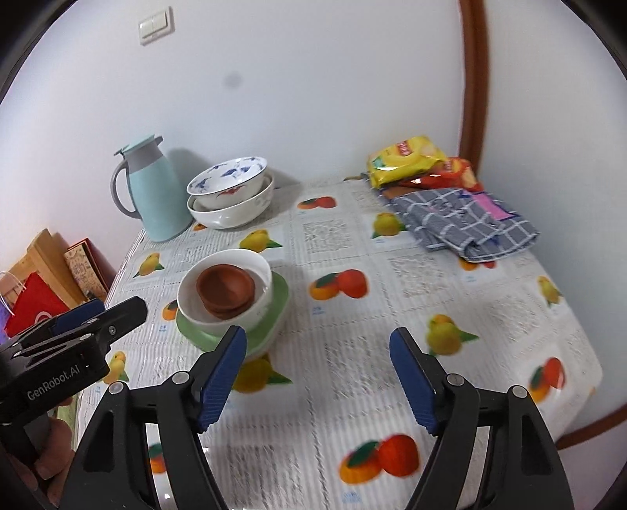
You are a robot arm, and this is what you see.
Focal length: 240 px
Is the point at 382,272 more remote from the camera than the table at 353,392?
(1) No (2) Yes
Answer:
(2) Yes
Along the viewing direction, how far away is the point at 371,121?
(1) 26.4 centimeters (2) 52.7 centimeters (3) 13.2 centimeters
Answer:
(2) 52.7 centimeters
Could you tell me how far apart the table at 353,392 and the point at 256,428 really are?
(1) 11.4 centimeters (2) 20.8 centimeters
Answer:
(1) 11.4 centimeters
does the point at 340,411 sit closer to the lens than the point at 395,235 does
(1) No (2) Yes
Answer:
(2) Yes
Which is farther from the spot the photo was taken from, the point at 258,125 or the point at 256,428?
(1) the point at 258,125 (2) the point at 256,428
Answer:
(1) the point at 258,125
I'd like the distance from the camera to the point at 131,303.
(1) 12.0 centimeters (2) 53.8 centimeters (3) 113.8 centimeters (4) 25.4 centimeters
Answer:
(1) 12.0 centimeters
